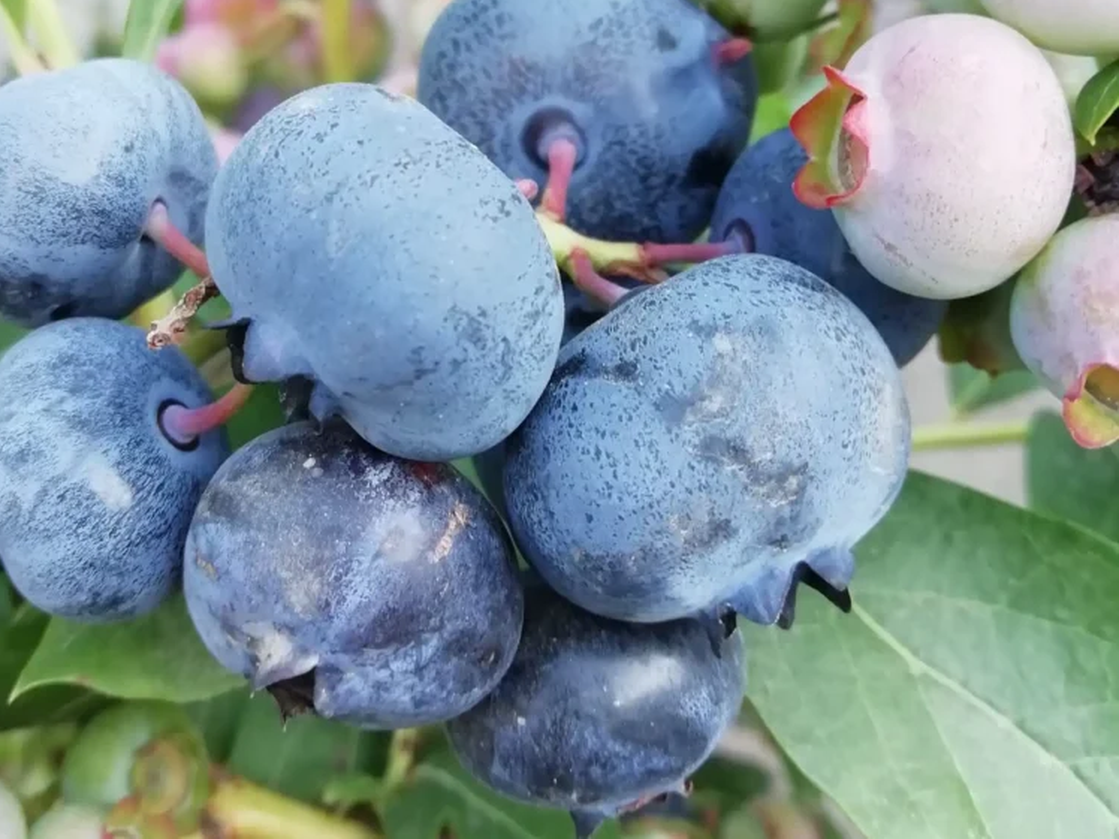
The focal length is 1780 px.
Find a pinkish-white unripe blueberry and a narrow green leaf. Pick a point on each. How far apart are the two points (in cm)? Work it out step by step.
Pinkish-white unripe blueberry: pixel (941, 153), depth: about 7.1 cm
Narrow green leaf: pixel (127, 658), depth: about 8.4 cm
Offset across the image: about 4.1 cm
Depth offset = 8.4 - 7.1 = 1.3 cm
Straight-line distance = sqrt(offset across the image^2 + depth offset^2) = sqrt(4.1^2 + 1.3^2) = 4.3 cm
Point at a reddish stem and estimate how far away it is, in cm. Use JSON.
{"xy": [688, 251], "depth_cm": 7.9}
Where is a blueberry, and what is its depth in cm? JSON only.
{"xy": [711, 449], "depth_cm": 6.9}
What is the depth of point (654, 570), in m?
0.070
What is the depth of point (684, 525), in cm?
6.9
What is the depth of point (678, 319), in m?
0.071
